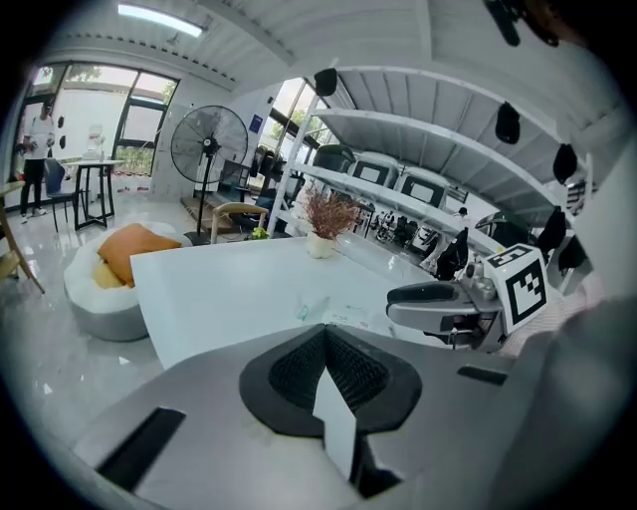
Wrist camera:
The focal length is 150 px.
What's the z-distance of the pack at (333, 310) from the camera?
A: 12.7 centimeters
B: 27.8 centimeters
B
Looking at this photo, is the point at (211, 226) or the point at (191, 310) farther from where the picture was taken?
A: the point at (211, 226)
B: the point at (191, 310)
A
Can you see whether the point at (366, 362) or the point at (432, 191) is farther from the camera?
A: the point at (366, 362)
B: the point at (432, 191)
B
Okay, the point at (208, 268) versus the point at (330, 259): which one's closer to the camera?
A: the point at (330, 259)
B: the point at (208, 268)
B
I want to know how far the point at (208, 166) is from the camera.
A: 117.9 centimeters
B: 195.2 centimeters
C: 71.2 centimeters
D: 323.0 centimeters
A
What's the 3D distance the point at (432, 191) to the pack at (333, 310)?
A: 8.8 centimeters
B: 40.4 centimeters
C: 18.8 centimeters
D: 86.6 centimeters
D
